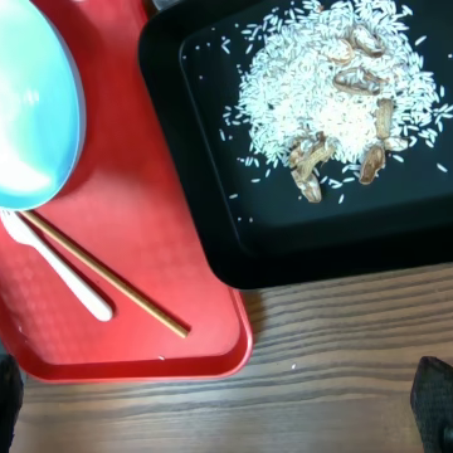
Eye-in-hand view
Is the red tray @ (117, 209) on the left or right of the gripper as seen in the photo?
Left.

Still short of the red tray @ (117, 209) after the jaws advance 20 centimeters straight ahead? (yes/no)
Yes.

Tell me whether the jaws would still fall short of the wooden stick @ (28, 214) once pushed 20 centimeters along their axis. (yes/no)
Yes.

